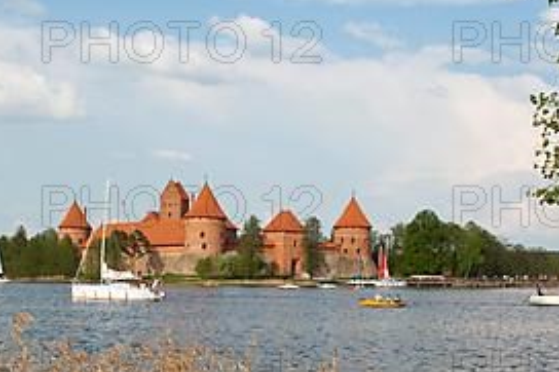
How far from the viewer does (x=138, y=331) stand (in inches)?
1514

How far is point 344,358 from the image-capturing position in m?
28.8

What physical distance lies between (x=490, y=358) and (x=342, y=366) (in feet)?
23.0

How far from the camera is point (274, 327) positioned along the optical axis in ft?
146

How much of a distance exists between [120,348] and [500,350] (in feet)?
88.7

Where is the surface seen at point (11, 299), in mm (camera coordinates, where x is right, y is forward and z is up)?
(-19935, 78711, -8389)

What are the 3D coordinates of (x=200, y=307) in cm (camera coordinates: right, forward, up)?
(-509, 6842, -779)

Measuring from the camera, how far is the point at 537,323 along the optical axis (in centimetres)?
5519

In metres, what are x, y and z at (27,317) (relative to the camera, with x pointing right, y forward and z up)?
(-2.08, 8.76, -1.09)

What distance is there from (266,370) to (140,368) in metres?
13.2

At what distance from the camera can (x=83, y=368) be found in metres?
9.32

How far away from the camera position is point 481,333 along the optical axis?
44430 millimetres

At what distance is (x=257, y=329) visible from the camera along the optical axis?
42.1m

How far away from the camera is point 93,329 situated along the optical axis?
130 feet

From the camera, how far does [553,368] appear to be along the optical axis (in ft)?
91.5

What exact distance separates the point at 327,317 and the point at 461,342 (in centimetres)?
1934
